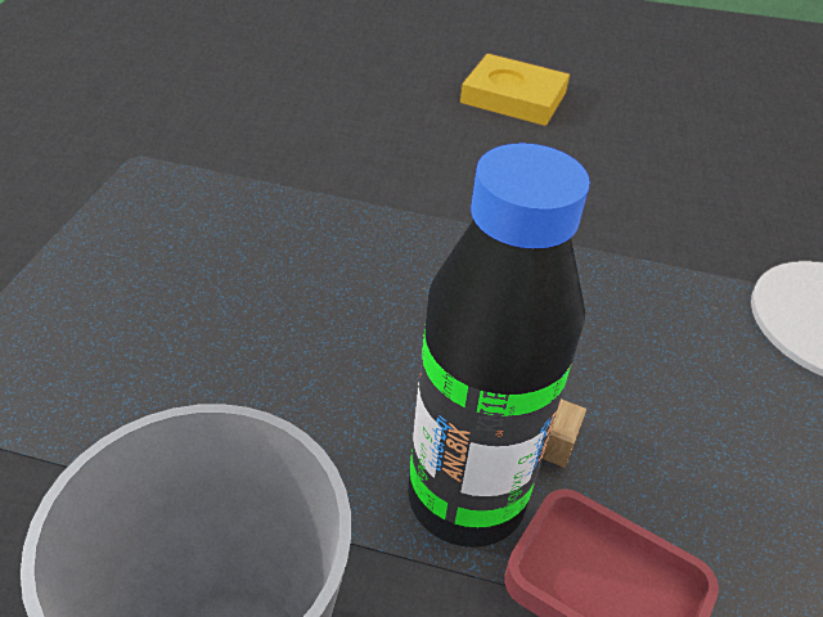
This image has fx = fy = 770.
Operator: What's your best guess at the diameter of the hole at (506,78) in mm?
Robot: ~26 mm
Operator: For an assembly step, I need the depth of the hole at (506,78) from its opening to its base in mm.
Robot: ~3 mm
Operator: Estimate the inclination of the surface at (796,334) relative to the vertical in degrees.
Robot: ~90°
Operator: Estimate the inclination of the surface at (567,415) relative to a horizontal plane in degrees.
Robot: ~0°
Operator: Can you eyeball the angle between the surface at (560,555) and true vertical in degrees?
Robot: ~90°
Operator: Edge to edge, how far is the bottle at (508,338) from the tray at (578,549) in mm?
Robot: ~4 mm
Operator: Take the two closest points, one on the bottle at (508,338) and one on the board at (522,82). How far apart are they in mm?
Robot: ~273 mm
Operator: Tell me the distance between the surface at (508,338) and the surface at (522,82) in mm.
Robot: ~368 mm
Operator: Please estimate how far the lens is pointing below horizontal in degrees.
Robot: ~44°
